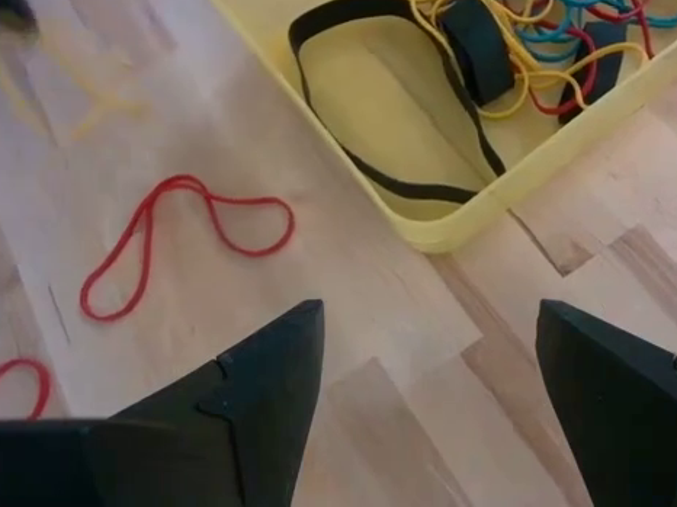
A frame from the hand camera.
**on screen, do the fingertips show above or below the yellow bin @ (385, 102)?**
The fingertips appear below the yellow bin @ (385, 102) in the shot.

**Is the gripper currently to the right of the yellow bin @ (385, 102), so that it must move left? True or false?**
true

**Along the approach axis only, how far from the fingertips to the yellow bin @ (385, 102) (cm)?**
In the gripper's forward direction, the gap from the tips to the yellow bin @ (385, 102) measures 16.2 centimetres.

